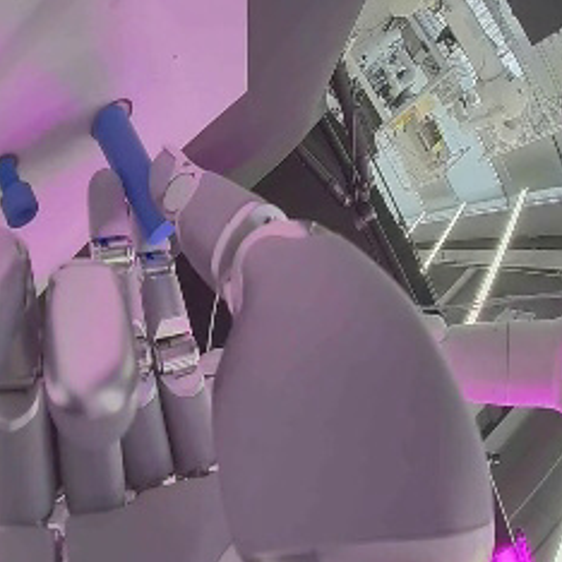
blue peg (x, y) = [130, 171]
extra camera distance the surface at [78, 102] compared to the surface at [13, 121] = 2.2 cm
